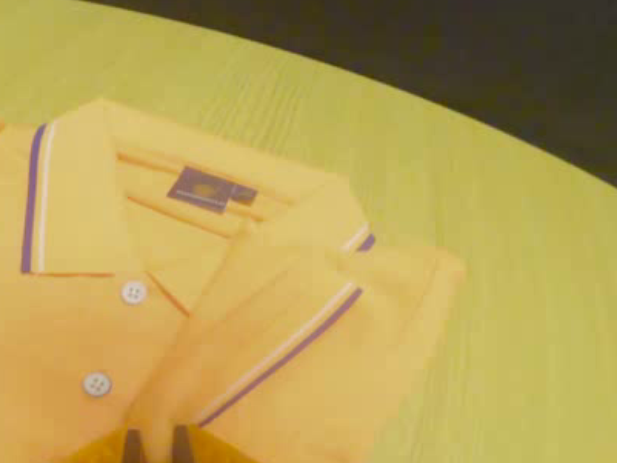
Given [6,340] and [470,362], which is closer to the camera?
[6,340]

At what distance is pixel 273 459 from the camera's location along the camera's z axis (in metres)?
0.147

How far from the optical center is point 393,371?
183 mm

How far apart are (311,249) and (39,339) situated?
0.385 ft

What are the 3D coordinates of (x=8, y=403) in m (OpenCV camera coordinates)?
(-0.091, 0.065, 0.127)

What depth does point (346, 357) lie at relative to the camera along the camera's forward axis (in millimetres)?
178

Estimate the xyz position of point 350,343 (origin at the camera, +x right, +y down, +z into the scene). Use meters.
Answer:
(0.017, 0.047, 0.181)

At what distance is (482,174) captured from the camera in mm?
341

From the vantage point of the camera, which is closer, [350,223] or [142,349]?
[142,349]

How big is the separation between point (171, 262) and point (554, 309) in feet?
0.723

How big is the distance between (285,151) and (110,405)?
0.194 meters

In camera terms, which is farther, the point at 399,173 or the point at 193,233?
the point at 399,173

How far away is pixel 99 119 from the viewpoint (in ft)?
0.764

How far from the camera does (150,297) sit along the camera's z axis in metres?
0.174

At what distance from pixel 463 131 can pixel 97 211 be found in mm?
300

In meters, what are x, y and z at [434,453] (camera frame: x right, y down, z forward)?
(0.058, 0.099, 0.178)

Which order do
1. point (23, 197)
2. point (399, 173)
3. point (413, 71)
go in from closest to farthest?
point (23, 197) → point (399, 173) → point (413, 71)

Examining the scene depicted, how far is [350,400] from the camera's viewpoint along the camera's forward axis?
0.170 m

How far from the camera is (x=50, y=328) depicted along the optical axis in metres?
0.151

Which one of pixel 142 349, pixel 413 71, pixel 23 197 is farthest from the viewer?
pixel 413 71

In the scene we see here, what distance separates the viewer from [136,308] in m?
0.169

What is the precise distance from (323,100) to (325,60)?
0.238ft

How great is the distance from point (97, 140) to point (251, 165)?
81 millimetres
